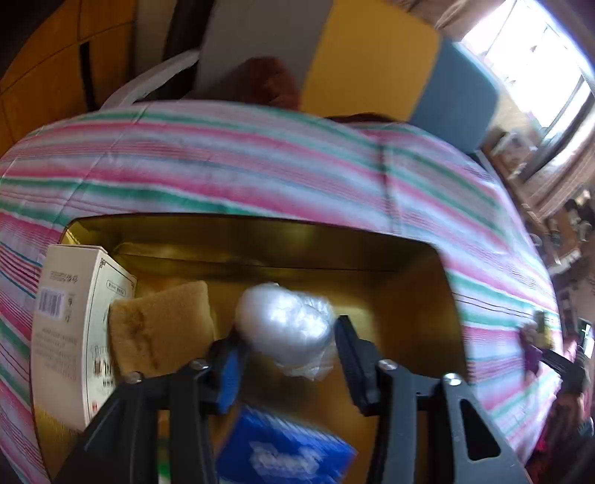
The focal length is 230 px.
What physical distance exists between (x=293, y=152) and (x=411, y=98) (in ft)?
2.206

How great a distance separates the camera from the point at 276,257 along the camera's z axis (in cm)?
15.1

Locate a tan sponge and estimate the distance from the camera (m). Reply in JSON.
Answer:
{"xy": [160, 328], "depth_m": 0.090}

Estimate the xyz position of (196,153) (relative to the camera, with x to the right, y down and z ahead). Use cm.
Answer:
(-9.8, -10.7, 19.9)

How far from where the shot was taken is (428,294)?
0.520ft

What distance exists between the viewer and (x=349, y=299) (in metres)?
0.166

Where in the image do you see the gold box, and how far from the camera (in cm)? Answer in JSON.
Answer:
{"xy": [420, 283], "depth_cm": 16.6}

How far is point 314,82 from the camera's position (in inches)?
21.73

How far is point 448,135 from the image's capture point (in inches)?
24.85

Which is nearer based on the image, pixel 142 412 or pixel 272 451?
pixel 142 412

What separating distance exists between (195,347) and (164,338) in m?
0.016

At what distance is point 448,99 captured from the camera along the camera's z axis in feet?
1.708

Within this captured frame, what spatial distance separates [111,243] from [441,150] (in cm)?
46.6

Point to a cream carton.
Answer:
(67,331)

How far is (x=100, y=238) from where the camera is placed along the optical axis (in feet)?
0.367

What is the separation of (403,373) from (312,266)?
106mm

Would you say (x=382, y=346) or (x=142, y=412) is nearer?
(x=142, y=412)

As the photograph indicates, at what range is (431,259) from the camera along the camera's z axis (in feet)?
0.502

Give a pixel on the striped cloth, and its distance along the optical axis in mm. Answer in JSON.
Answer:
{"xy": [223, 164], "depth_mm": 201}

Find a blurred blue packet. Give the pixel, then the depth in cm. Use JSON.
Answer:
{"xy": [286, 452], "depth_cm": 8.3}

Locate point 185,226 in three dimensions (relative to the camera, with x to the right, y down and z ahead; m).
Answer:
(-0.061, -0.019, 0.120)
